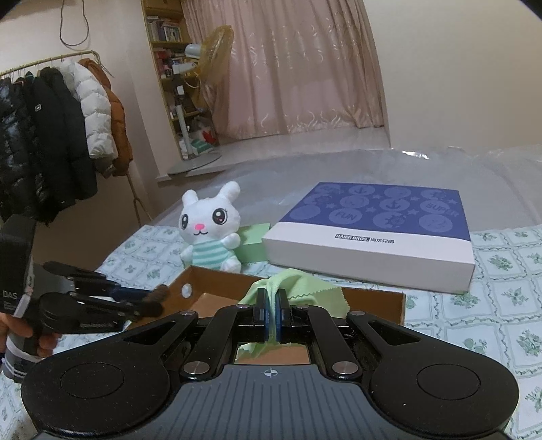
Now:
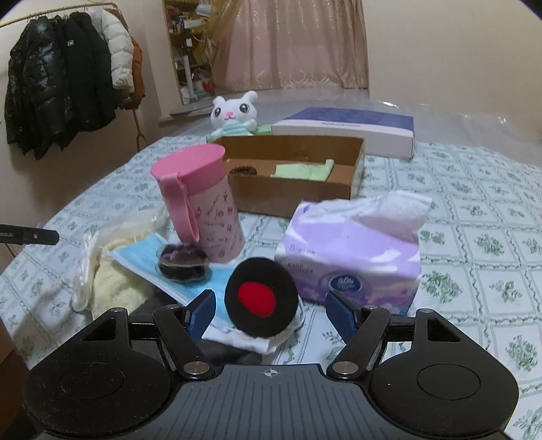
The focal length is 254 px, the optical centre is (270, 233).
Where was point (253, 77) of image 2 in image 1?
[257, 123]
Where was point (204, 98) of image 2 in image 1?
[204, 151]
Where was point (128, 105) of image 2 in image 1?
[113, 173]
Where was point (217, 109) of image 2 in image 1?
[184, 217]
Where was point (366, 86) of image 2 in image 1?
[382, 123]
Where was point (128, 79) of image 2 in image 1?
[105, 146]
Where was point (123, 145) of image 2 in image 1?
[119, 211]
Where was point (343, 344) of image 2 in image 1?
out of view
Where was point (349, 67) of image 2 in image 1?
[362, 103]
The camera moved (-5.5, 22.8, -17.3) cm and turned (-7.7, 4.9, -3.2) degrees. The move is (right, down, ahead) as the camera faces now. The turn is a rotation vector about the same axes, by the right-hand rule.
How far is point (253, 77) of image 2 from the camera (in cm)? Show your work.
In image 1: (257, 123)
Lens distortion: too large to triangulate
Depth by eye ≈ 197.6 cm
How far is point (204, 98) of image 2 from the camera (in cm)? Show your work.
In image 1: (204, 151)
Lens distortion: too large to triangulate
Depth by eye ≈ 189.7 cm
